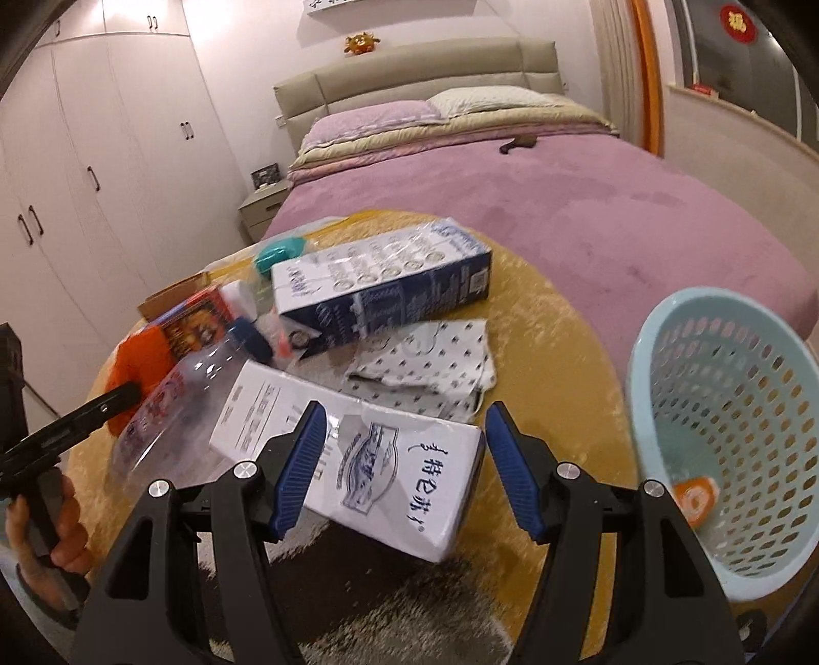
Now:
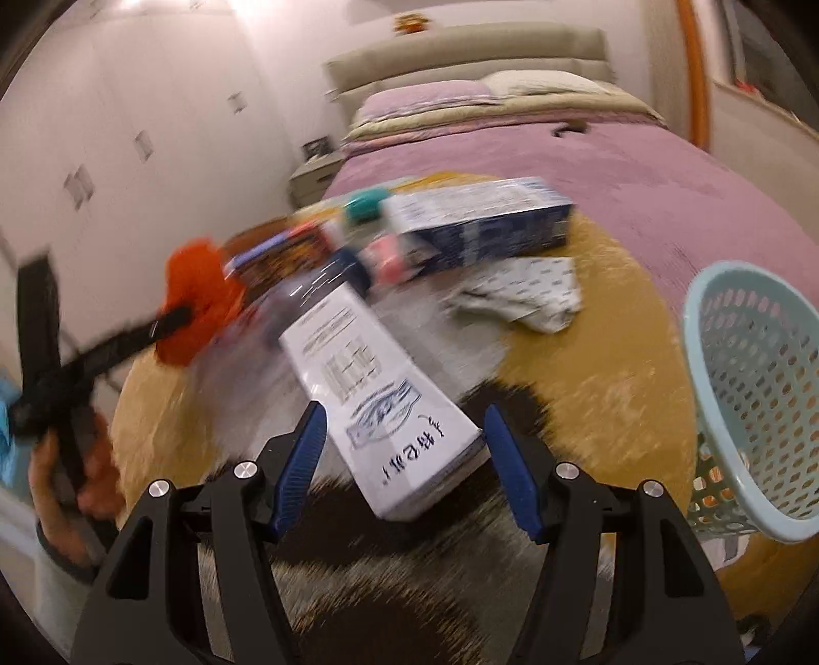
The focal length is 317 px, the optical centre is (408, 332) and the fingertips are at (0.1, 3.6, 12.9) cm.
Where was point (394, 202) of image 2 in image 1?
[280, 270]
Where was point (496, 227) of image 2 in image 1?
[390, 295]
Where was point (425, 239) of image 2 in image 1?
[303, 320]
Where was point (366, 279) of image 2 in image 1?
[268, 351]
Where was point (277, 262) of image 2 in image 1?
[179, 330]
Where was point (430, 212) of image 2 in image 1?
[318, 280]
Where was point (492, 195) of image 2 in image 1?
[394, 249]
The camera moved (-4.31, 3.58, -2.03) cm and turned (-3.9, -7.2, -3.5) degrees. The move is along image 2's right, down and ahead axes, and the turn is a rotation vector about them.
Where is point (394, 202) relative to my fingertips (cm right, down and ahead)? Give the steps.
Match in image 1: (280, 270)
Lens distortion: too large to triangulate
Depth ~ 20.8 cm
Right of the camera ~ -1.0 cm
Down from the camera ~ -9.1 cm
From the fingertips = (right, down, depth) - fingertips = (-1.0, -9.1, 20.8) - (0.1, 3.6, 12.9) = (-1.1, -12.7, 7.9) cm
If I closed now, would that point be between the fingertips? no
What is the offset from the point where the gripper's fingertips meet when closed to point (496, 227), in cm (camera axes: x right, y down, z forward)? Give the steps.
Match in image 1: (390, 295)
Lens distortion: too large to triangulate
Depth ~ 19.3 cm
Right of the camera ~ 5.7 cm
Down from the camera ~ -6.9 cm
From the fingertips = (right, down, depth) - fingertips = (5.7, -6.9, 19.3) - (0.1, 3.6, 12.9) = (5.6, -10.5, 6.4) cm
If I closed now, would that point be between the fingertips? no
